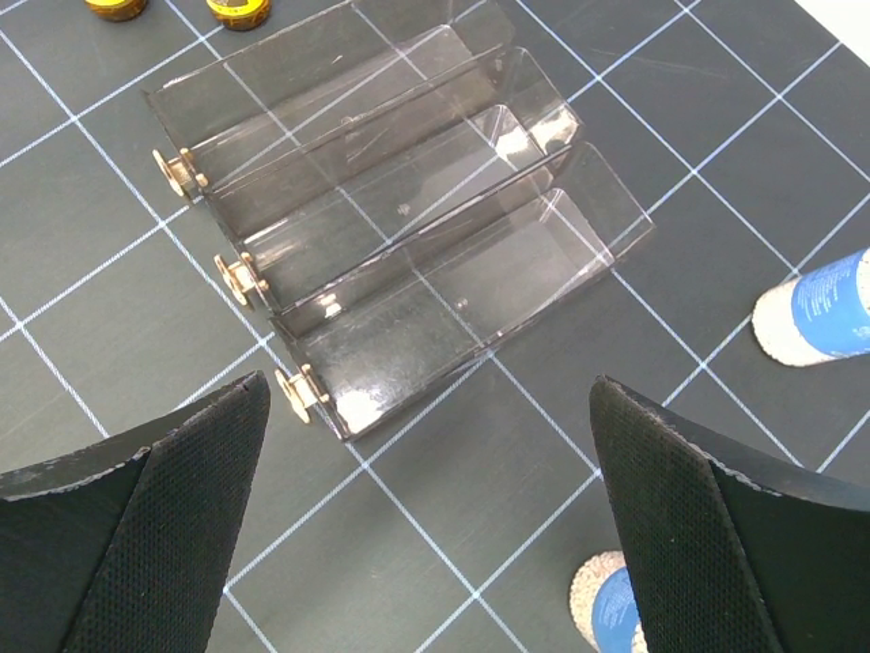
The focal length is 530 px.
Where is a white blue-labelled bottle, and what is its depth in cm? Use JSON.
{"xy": [810, 320], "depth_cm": 32.5}
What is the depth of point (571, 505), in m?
0.34
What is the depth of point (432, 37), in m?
0.41
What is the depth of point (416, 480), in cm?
33.6
